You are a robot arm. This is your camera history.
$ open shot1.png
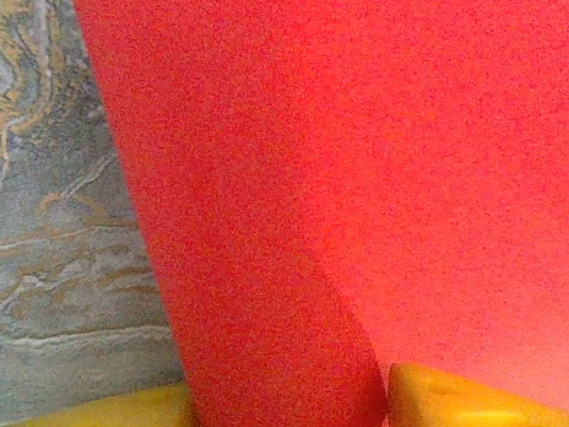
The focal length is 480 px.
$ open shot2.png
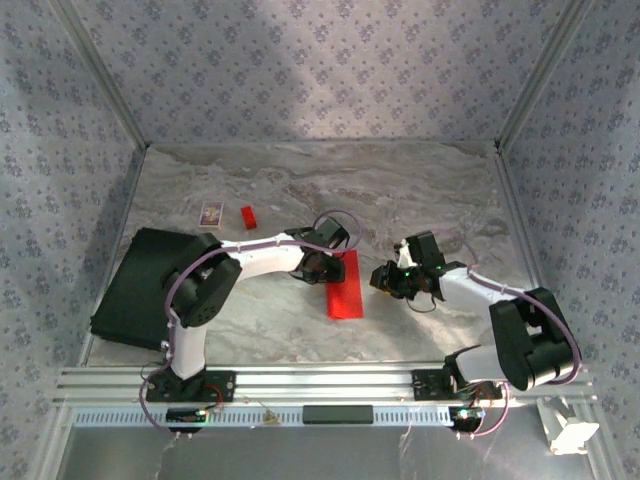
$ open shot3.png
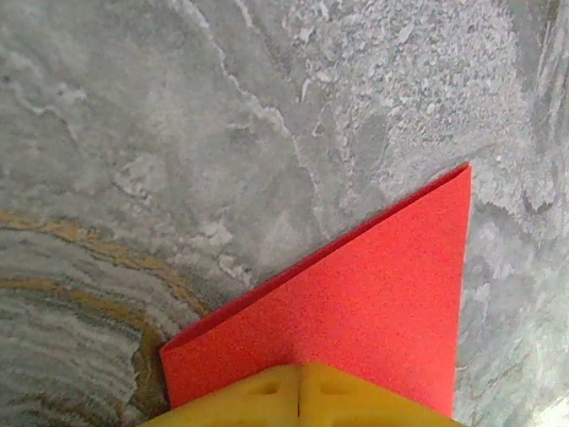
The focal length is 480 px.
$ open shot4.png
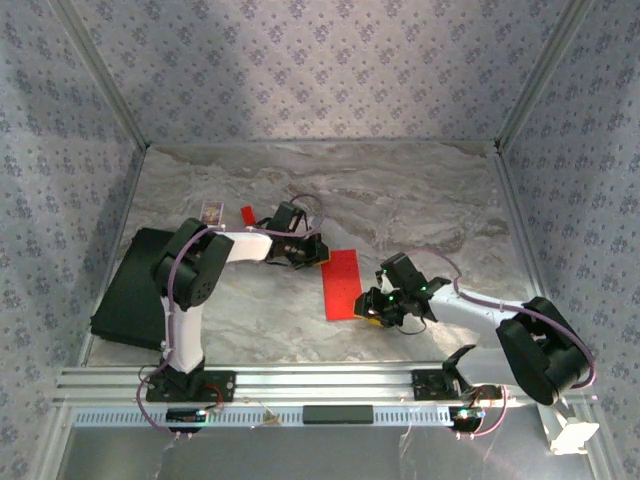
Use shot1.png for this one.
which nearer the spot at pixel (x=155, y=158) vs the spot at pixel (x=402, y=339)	the spot at pixel (x=155, y=158)
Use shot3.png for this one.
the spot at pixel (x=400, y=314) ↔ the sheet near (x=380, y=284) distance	1.6 cm
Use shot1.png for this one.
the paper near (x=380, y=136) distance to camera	8.2 cm
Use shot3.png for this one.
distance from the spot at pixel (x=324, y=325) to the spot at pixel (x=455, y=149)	6.0 cm
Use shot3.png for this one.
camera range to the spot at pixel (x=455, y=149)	12.4 cm
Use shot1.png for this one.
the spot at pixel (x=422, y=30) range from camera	8.0 cm
